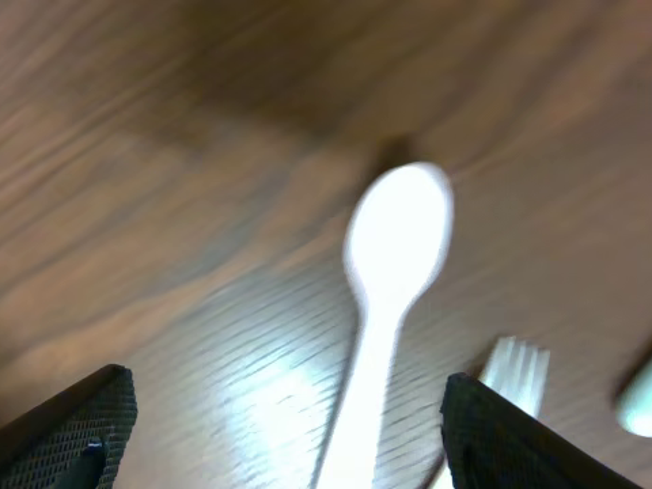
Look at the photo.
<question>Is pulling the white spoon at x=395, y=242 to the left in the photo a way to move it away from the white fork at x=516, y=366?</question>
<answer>yes</answer>
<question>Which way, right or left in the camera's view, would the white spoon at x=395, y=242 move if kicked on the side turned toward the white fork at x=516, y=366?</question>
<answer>left</answer>
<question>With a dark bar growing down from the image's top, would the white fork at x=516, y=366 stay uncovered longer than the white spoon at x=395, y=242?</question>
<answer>yes</answer>
